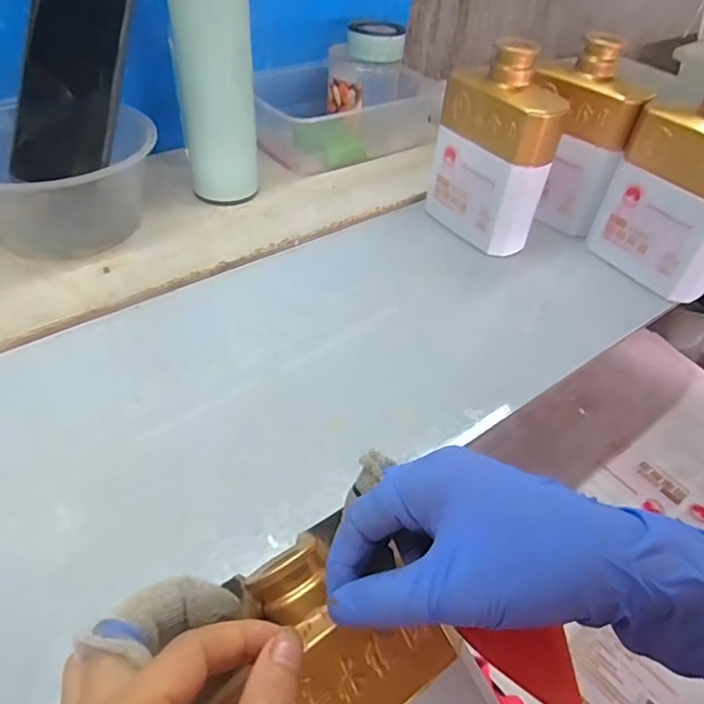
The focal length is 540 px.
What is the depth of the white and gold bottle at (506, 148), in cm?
48.3
